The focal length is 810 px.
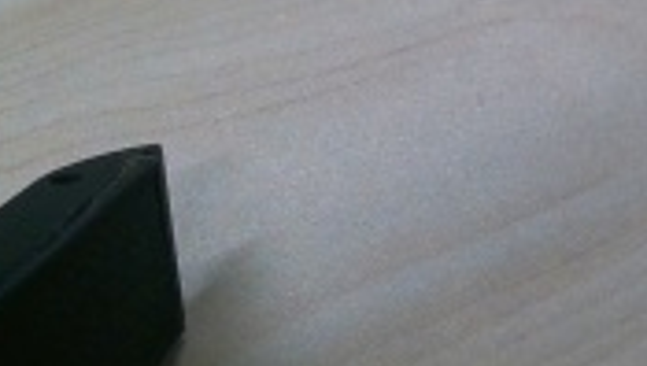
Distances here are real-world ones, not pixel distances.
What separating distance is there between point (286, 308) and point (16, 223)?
4.0 centimetres

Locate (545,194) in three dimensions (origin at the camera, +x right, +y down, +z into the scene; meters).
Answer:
(0.030, 0.002, 0.105)

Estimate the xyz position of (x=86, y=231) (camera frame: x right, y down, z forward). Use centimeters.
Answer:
(-2.0, 0.4, 7.7)

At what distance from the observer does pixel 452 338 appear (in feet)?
0.331

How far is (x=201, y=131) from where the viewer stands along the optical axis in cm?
12.0

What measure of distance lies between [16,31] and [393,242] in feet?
0.225

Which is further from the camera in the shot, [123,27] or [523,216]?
[123,27]

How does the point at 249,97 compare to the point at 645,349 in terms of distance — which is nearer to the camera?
the point at 645,349

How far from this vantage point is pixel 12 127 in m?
0.126

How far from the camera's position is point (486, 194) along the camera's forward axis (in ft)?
0.352

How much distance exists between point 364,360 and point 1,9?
80mm

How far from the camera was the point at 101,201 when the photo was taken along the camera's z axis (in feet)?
0.260

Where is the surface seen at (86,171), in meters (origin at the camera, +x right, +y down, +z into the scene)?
(-0.023, -0.001, 0.085)

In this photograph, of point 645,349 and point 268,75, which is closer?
point 645,349

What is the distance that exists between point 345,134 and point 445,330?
31 mm

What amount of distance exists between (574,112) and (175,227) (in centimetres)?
5.7

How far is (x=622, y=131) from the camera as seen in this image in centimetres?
10.6

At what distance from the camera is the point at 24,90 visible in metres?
0.129

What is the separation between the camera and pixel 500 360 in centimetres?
9.9

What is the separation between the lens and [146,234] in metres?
0.086
